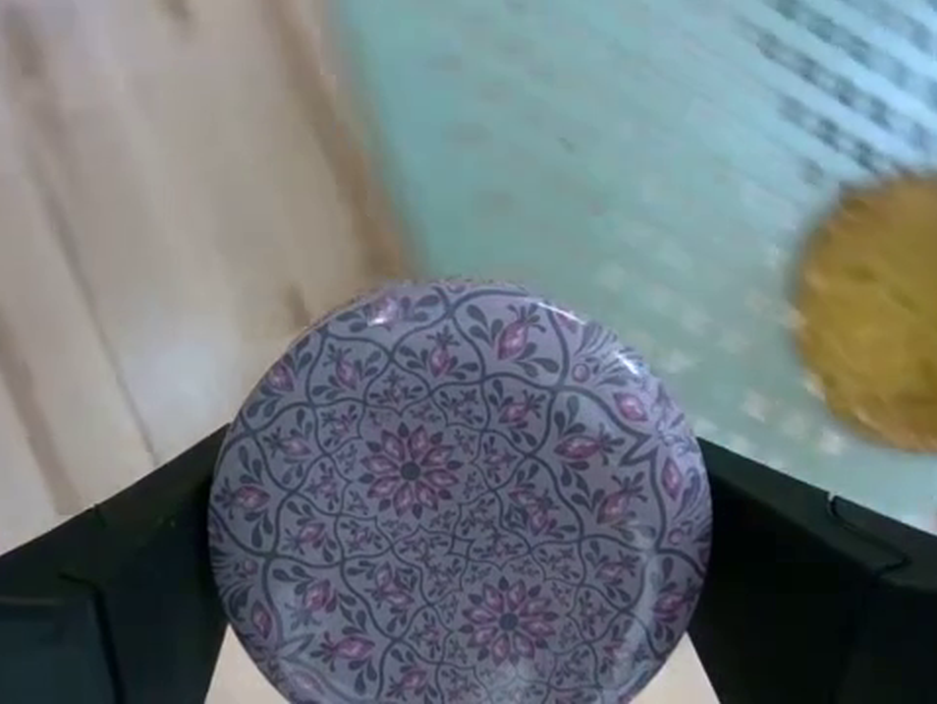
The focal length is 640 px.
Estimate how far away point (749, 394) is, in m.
0.15
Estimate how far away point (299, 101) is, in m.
0.29
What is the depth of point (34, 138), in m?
0.27
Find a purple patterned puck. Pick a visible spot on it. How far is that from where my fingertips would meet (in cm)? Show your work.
Where the fingertips would meet: pixel (458, 458), depth: about 10.9 cm
Purple patterned puck: pixel (462, 510), depth: about 7.6 cm
Forward = object depth - fingertip depth = 7.6 - 10.9 = -3.3 cm
Right of the fingertips: about -0.3 cm
Down from the fingertips: about 0.1 cm
Straight-line distance = sqrt(forward^2 + right^2 + down^2) = sqrt((-3.3)^2 + (-0.3)^2 + 0.1^2) = 3.3 cm
